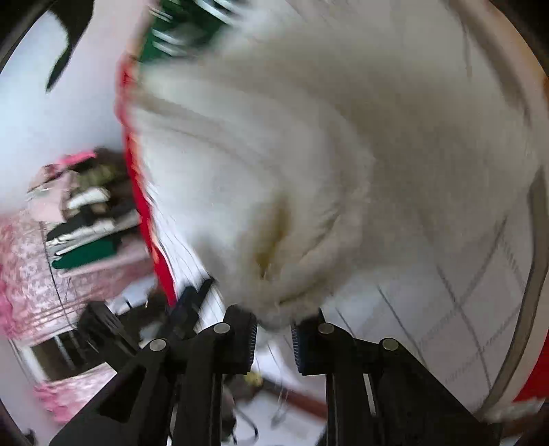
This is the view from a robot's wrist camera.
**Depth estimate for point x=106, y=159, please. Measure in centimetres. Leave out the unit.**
169.4

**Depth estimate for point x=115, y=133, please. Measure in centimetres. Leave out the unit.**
147.1

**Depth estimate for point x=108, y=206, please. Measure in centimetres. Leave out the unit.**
155.1

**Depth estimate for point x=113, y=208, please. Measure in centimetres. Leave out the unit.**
158.1

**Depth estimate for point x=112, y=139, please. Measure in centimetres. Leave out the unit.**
151.0

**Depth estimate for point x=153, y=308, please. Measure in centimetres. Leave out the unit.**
187.8

